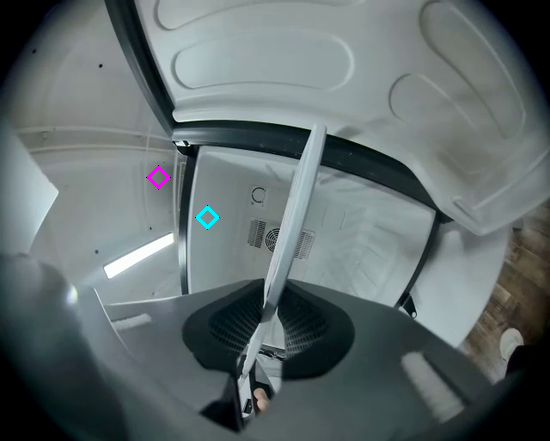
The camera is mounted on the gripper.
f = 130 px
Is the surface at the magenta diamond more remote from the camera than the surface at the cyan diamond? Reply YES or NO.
YES
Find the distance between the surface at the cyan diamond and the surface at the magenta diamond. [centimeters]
about 271.5 centimetres
